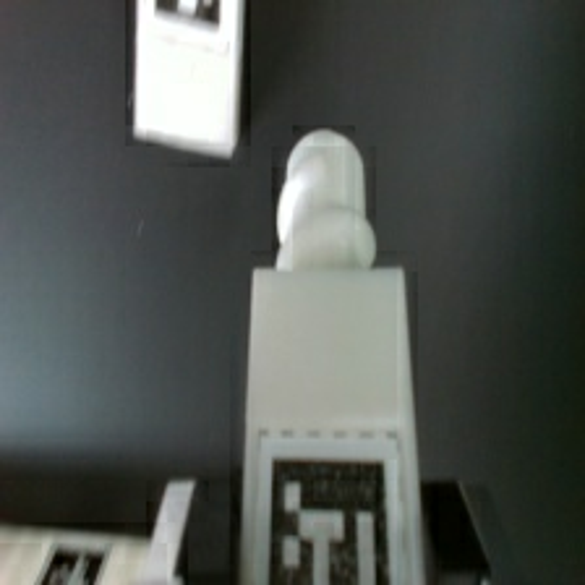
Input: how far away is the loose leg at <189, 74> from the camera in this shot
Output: 129 millimeters
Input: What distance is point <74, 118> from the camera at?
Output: 156 millimeters
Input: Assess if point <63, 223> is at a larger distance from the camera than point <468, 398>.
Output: No
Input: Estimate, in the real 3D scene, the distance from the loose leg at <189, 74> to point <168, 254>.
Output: 51 millimeters
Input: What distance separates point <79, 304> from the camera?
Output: 166 millimeters
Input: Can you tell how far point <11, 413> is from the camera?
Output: 171 millimeters
